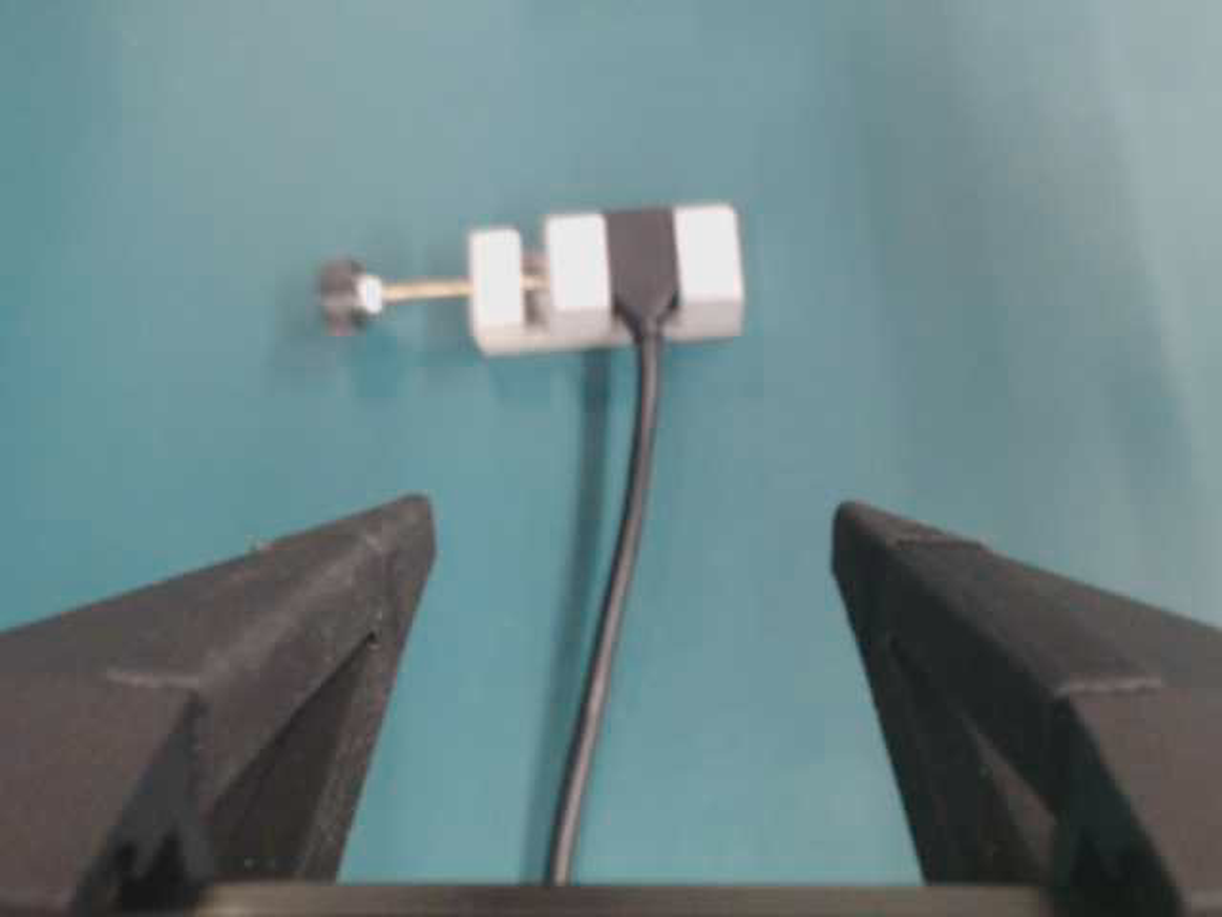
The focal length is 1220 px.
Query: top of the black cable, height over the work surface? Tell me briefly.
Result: It reaches 2.1cm.
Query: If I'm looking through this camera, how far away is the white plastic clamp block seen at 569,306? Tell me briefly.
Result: Somewhere near 28.7cm.
